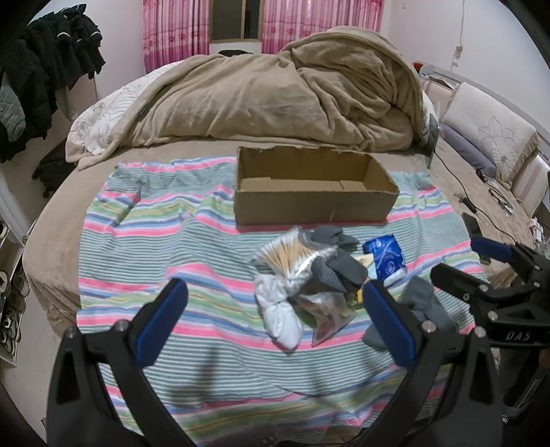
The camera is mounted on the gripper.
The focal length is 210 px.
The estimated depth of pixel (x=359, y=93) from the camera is 490 millimeters.
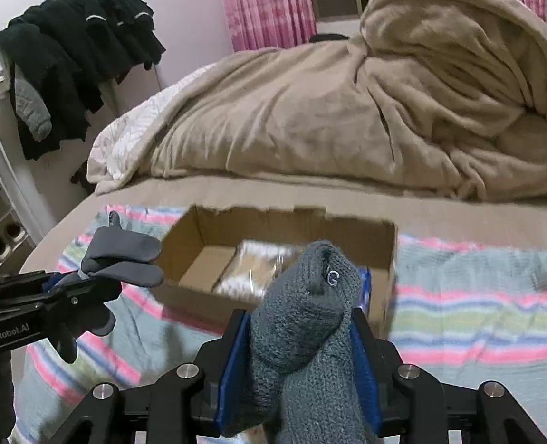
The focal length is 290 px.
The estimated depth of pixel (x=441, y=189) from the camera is 439 millimeters.
